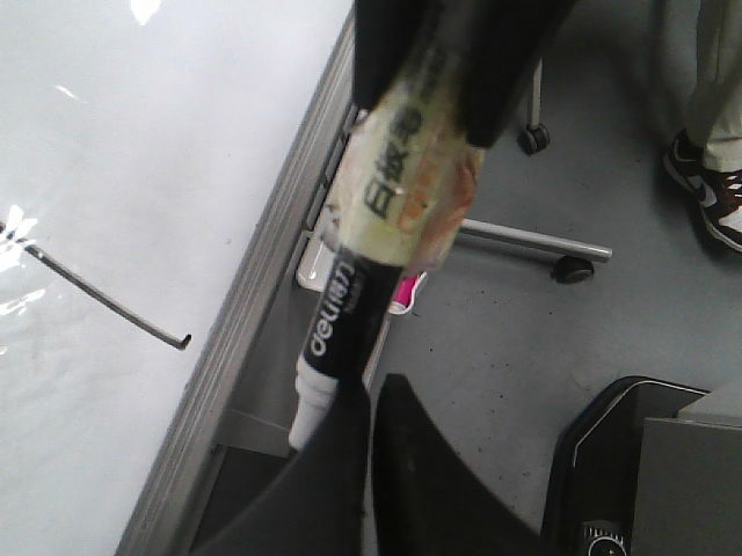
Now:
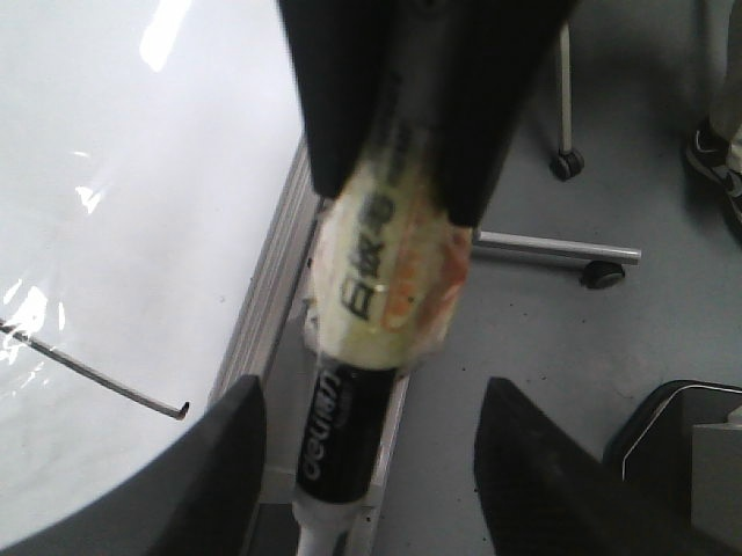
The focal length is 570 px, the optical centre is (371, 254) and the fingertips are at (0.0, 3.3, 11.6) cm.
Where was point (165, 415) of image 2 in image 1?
[167, 344]
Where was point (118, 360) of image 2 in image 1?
[127, 287]
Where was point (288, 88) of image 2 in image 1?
[302, 45]
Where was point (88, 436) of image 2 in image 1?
[94, 355]
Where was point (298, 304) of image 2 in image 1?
[296, 257]
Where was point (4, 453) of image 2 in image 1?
[11, 363]
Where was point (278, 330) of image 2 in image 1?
[279, 276]
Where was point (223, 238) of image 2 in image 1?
[232, 182]
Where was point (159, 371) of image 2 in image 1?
[164, 302]
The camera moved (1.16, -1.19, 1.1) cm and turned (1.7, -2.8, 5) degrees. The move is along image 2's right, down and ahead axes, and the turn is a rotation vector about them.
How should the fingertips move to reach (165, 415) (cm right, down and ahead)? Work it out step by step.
Same point in image 1: (167, 344)
Lens distortion: small
With the camera's turn undone = (167, 344) rotated by (-1.7, 2.8, -5) degrees = (206, 376)
Parallax in x = 206 - 165 = 41 px
Pixels from centre = 206 - 371 = -165 px
Depth = (focal length * move right - pixels from centre * move ahead) / parallax = (570 * 1.16 - (-165) * 1.1) / 41 = (661.2 - (-181.5)) / 41 = 842.7 / 41 = 20.6 cm
Right of the camera = (x - centre x) * depth / focal length = (165 - 371) * 20.6 / 570 = -7.4 cm
Down from the camera = (y - centre y) * depth / focal length = (415 - 254) * 20.6 / 570 = 5.8 cm
Offset = (right, down, depth) - fingertips = (-7.4, 5.8, 20.6) - (0.0, 3.3, 11.6) = (-7.4, 2.5, 9.0) cm
Between the fingers? no
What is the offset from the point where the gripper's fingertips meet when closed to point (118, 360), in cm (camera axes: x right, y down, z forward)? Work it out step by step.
Same point in image 1: (127, 287)
Lens distortion: small
With the camera's turn undone = (127, 287) rotated by (-1.7, 2.8, -5) degrees = (163, 323)
Parallax in x = 163 - 118 = 45 px
Pixels from centre = 163 - 371 = -208 px
Depth = (focal length * move right - pixels from centre * move ahead) / parallax = (570 * 1.16 - (-208) * 1.1) / 45 = (661.2 - (-228.8)) / 45 = 890 / 45 = 19.8 cm
Right of the camera = (x - centre x) * depth / focal length = (118 - 371) * 19.8 / 570 = -8.8 cm
Down from the camera = (y - centre y) * depth / focal length = (360 - 254) * 19.8 / 570 = 3.7 cm
Offset = (right, down, depth) - fingertips = (-8.8, 3.7, 19.8) - (0.0, 3.3, 11.6) = (-8.8, 0.4, 8.2) cm
Between the fingers? no
